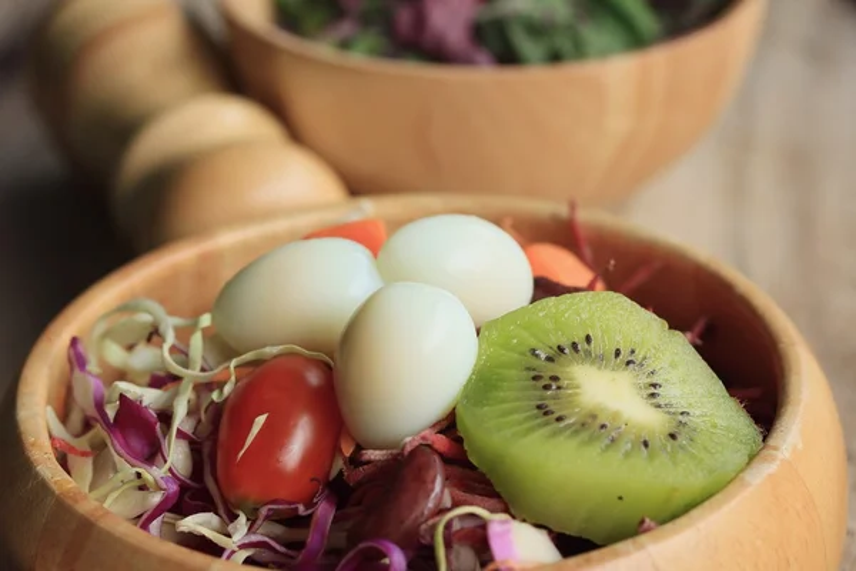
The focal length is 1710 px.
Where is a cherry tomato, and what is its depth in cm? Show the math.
Location: (280, 434)
Opposite edges: (247, 511), (310, 359)
Apparent size = √((310 − 247)² + (511 − 359)²) = 165 px
Physical size ≈ 3.1 cm
Distance = focal length × physical size / apparent size = 1710 × 3.1 / 165 = 32.1 cm
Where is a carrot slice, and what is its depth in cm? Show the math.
Location: (357, 233)
Opposite edges: (307, 234), (385, 234)
Apparent size = 385 − 307 = 78 px
Physical size ≈ 1.7 cm
Distance = focal length × physical size / apparent size = 1710 × 1.7 / 78 = 37.3 cm
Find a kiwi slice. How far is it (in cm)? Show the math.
Location: (599, 417)
Opposite edges: (471, 377), (745, 463)
Apparent size = √((745 − 471)² + (463 − 377)²) = 287 px
Physical size ≈ 5.3 cm
Distance = focal length × physical size / apparent size = 1710 × 5.3 / 287 = 31.6 cm
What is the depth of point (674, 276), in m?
0.378
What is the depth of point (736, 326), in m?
0.364
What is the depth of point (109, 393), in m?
0.350
